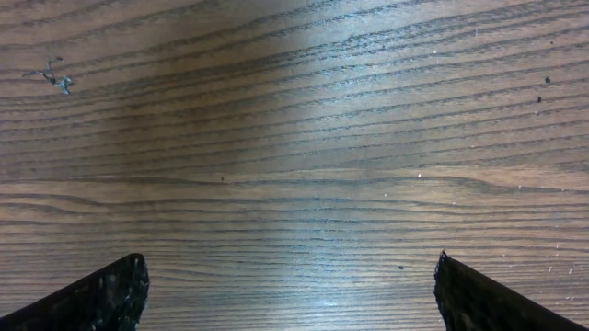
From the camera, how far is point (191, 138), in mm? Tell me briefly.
The distance from the camera to point (191, 138) is 140 millimetres.
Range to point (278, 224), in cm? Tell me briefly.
The camera is separated from point (278, 224) by 15.6 centimetres.
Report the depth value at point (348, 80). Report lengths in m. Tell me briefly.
Point (348, 80) has a depth from the camera of 0.134 metres.
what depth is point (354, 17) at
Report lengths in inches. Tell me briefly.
The distance from the camera to point (354, 17) is 5.0 inches.
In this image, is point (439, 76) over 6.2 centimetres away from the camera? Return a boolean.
True
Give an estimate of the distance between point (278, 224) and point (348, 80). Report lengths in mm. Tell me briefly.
Measured point to point, point (278, 224) and point (348, 80) are 80 millimetres apart.
